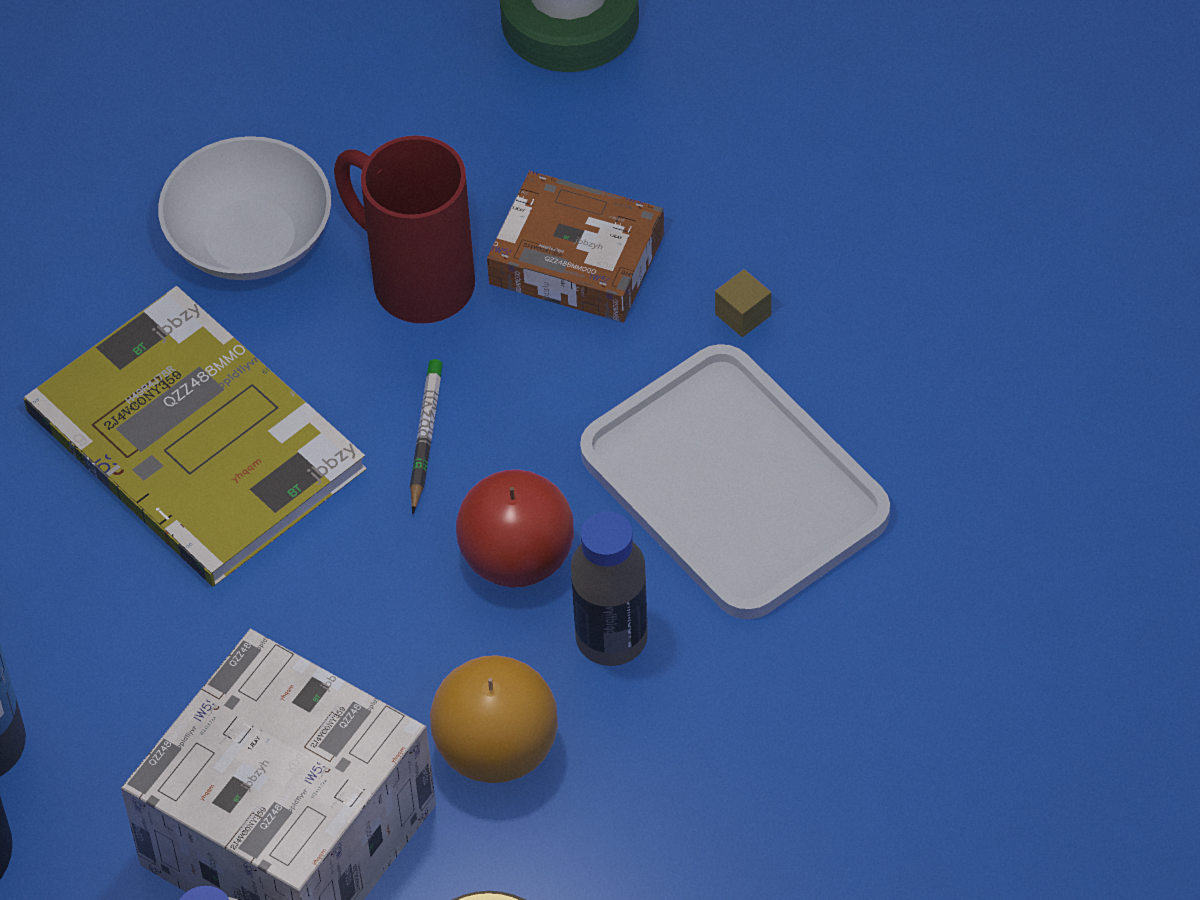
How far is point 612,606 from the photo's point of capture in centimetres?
243.0

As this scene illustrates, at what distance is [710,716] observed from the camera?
2.463m

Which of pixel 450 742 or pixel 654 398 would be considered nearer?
pixel 450 742

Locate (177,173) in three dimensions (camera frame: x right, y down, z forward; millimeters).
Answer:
(-272, -178, 2663)

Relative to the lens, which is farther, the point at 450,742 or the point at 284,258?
the point at 284,258

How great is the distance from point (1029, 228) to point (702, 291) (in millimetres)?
216

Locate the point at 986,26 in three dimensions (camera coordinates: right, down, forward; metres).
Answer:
(0.258, -0.283, 2.759)

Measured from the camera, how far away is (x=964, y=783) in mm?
2432

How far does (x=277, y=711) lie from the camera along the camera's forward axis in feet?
7.761

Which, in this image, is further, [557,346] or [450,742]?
[557,346]

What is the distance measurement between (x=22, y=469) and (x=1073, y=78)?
0.738 m

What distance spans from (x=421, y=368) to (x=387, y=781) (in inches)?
14.21

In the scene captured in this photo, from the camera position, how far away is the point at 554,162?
270.4 cm

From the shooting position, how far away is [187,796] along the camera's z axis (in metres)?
2.336

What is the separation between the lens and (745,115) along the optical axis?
2722 millimetres

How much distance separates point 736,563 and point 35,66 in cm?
61.5

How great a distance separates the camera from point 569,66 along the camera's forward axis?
2737 millimetres
